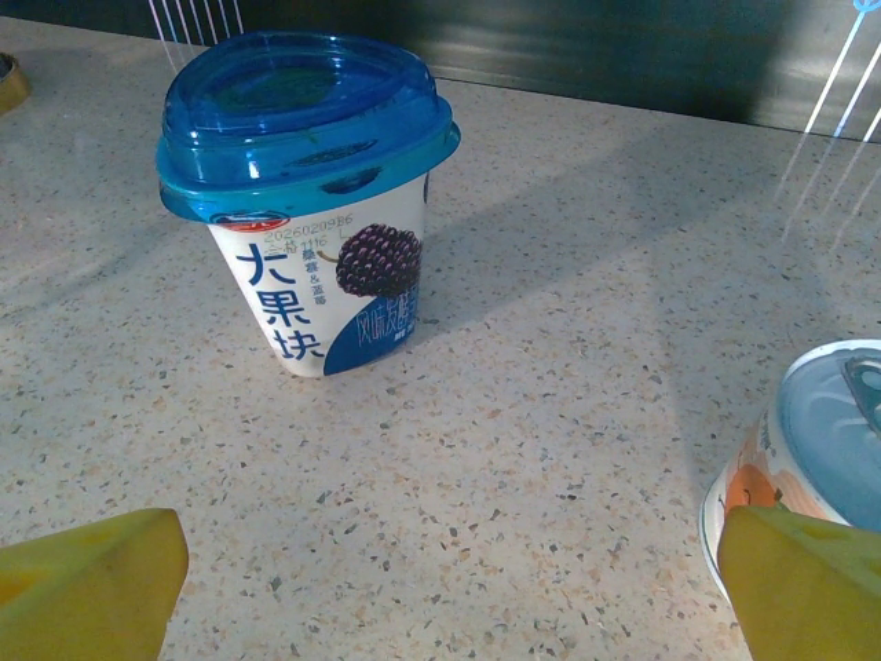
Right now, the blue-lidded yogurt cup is 103 millimetres from the gripper tips.
